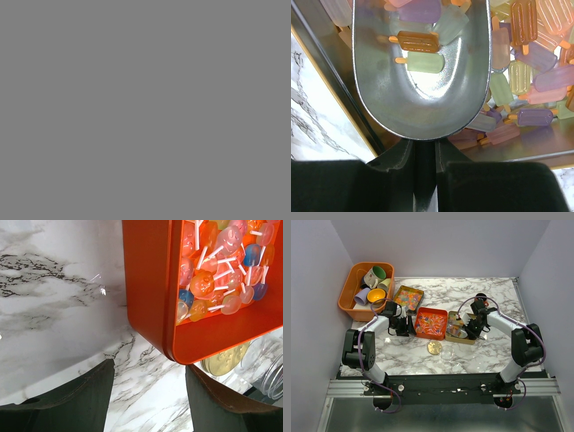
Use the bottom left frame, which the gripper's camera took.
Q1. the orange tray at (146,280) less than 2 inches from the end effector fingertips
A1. no

